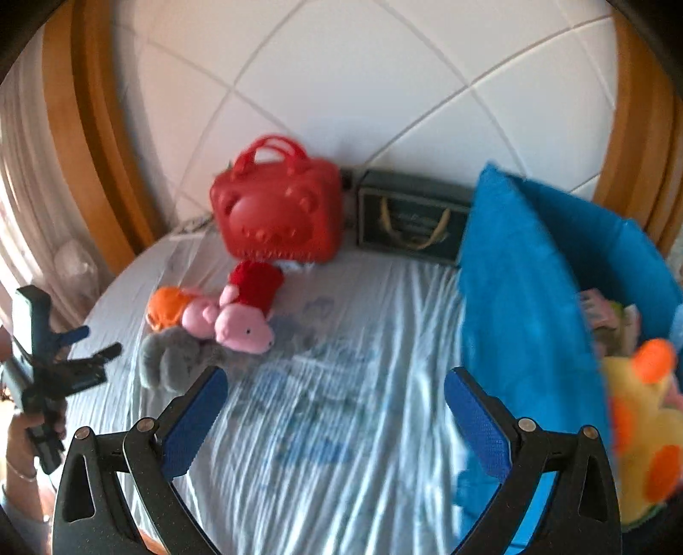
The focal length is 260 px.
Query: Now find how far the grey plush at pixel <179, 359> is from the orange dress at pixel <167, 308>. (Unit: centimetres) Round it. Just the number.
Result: 12
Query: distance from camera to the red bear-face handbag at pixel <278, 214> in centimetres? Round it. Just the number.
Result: 50
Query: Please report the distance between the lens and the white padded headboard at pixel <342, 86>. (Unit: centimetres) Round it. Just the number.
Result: 47
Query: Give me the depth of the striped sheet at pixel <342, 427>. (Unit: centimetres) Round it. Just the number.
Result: 36
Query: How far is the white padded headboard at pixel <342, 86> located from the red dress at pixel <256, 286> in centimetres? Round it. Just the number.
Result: 48
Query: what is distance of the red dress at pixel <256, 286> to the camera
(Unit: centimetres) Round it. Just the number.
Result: 47
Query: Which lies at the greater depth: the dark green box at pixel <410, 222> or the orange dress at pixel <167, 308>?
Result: dark green box
